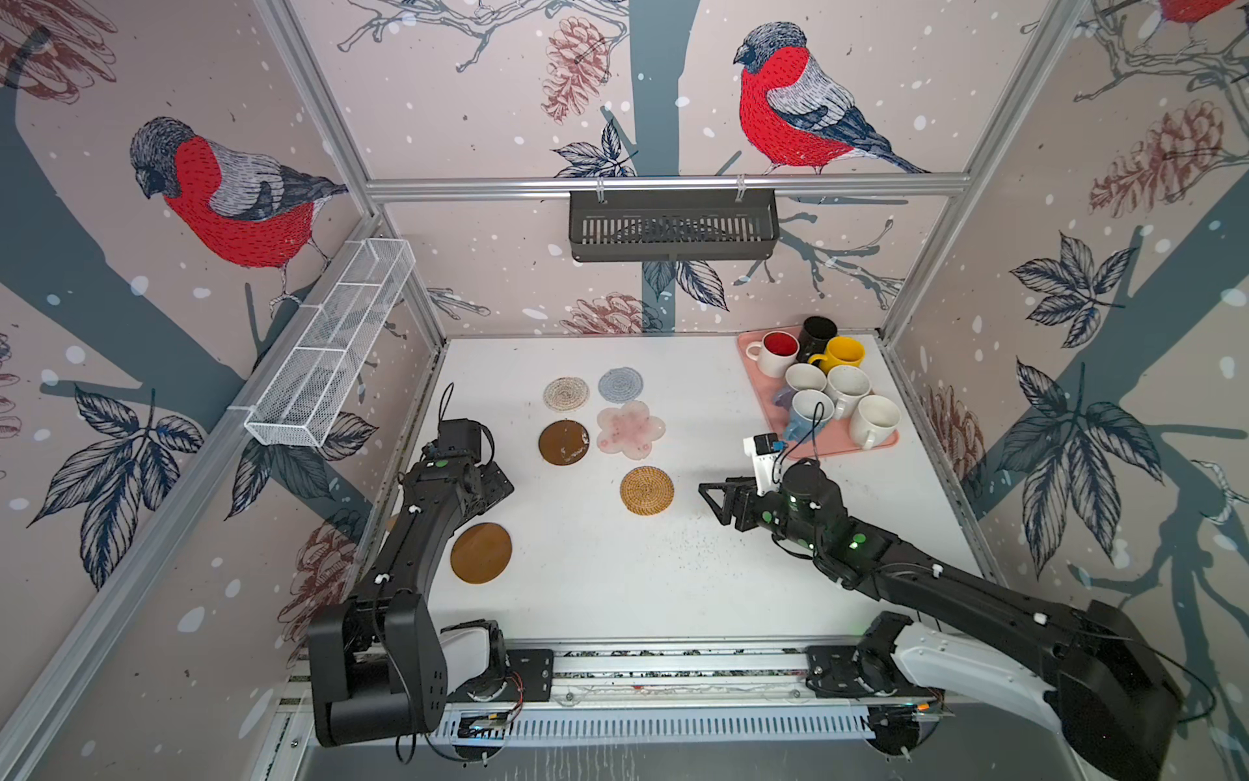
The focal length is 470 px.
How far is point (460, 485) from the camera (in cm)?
59.8
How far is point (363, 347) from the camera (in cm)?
79.2
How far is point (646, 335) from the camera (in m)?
1.277
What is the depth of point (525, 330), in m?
1.264
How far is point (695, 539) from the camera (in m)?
0.891
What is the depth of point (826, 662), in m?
0.749
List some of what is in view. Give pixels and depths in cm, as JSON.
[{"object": "pink flower resin coaster", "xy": [629, 427], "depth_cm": 105.6}, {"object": "blue woven round coaster", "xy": [613, 384], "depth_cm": 112.4}, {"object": "dark brown scratched round coaster", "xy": [561, 442], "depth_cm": 102.2}, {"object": "beige woven round coaster", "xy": [566, 394], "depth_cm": 111.1}, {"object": "white mug", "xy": [847, 384], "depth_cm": 104.1}, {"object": "white mug red inside", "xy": [775, 353], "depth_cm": 108.9}]
